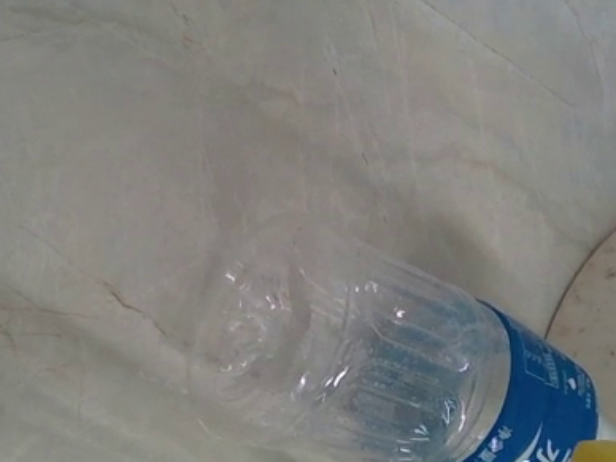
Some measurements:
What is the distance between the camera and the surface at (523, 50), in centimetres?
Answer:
Approximately 27.0 cm
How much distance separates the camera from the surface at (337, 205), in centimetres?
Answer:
Approximately 22.2 cm
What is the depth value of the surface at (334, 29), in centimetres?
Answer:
Approximately 21.9 cm
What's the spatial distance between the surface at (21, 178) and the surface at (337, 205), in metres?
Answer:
Approximately 0.106 m
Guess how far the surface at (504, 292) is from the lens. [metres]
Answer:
Approximately 0.269 m
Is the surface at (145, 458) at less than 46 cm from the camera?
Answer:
Yes
